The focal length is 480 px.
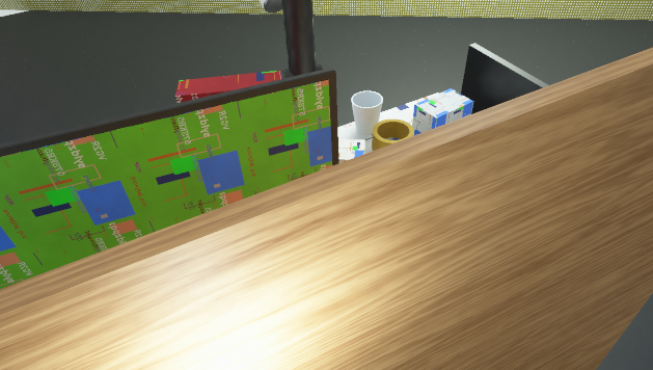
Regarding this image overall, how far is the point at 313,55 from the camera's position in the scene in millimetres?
978

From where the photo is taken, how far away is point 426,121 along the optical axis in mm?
1172

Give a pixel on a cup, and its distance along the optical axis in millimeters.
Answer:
[366,114], 1160 millimeters

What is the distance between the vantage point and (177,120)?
1.589ft

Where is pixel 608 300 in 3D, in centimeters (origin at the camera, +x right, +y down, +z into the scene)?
(49.1, 20.2, 83.2)

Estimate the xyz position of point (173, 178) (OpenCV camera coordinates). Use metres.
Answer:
(-0.169, -0.007, 0.526)

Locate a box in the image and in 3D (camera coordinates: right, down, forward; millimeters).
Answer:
[440,110], at (273, -177, 1159)

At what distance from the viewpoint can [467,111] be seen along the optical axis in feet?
3.911

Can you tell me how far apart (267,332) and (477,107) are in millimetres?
1130

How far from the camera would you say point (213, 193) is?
22.01 inches

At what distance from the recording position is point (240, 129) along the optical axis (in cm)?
51.8

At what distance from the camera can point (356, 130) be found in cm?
122.2

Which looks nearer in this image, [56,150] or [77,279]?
[77,279]

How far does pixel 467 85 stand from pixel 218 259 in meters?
1.198

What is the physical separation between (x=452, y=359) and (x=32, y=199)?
0.547 metres

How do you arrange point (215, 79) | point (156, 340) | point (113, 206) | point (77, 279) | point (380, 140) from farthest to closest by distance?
point (380, 140)
point (215, 79)
point (113, 206)
point (156, 340)
point (77, 279)

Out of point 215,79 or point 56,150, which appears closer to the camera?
point 56,150

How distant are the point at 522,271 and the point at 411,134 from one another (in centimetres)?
59.3

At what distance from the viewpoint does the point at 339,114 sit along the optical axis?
2.945 m
